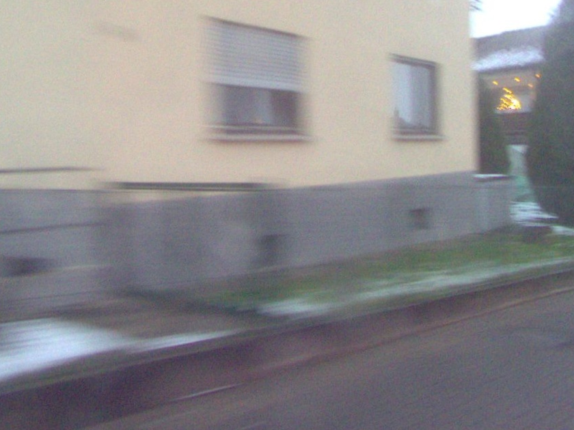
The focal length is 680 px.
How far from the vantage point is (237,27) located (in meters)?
7.87

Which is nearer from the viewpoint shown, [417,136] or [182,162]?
[182,162]

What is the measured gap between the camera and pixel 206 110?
736cm

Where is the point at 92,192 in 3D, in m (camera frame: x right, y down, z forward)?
(-1.81, -0.20, 6.16)

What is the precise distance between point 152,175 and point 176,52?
4.23ft

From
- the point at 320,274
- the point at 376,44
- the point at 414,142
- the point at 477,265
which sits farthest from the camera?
the point at 414,142

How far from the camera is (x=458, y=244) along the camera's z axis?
11.8 metres

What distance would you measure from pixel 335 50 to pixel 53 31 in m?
4.47

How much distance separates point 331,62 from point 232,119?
1.99 meters

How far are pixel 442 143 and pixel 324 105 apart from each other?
4093 millimetres

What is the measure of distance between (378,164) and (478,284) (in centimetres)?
376

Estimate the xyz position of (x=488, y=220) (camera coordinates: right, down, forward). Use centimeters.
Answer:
(395, 8, 1479)

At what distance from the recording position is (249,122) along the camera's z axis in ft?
26.7

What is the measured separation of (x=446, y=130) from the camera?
13016mm

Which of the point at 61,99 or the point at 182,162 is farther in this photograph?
the point at 182,162

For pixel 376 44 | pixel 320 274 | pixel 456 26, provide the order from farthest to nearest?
1. pixel 456 26
2. pixel 376 44
3. pixel 320 274

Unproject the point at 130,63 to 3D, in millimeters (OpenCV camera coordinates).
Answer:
(-1519, -1419, 6397)

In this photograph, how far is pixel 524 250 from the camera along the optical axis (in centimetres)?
1046

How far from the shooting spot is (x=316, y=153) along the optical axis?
930cm

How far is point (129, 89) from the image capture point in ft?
21.0

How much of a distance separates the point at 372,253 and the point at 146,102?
4.80 metres

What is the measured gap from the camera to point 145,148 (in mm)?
6622

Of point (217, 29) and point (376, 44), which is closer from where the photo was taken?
point (217, 29)
